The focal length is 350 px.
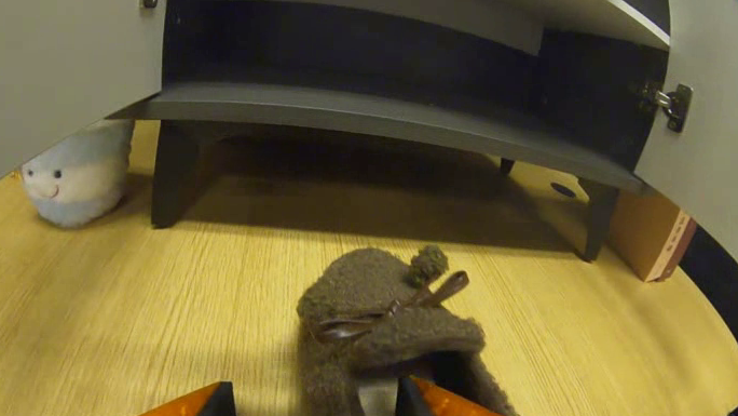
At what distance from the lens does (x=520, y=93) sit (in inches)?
21.71

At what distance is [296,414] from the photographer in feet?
0.525

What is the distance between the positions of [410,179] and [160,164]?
0.311 meters

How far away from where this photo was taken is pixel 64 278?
191 millimetres

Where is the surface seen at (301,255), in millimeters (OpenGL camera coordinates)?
(-56, -45, -284)

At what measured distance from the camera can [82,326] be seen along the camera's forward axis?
0.532 feet

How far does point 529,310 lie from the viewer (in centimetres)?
28.2

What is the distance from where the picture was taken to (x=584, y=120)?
42.5 cm

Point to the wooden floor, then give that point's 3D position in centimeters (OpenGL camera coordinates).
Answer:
(57, 329), at (-21.3, -9.2, -15.2)

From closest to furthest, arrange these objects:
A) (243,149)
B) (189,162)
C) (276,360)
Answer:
(276,360), (189,162), (243,149)

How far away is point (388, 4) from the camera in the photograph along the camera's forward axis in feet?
1.464

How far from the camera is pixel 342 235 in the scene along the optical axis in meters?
0.322

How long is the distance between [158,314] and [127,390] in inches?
2.68

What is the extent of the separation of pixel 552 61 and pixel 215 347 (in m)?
0.632

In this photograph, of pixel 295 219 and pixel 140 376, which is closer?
pixel 140 376

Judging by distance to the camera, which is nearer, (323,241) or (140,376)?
(140,376)

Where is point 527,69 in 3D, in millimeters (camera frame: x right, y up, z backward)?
(286, 276, -521)

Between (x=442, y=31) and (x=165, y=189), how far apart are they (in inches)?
18.84
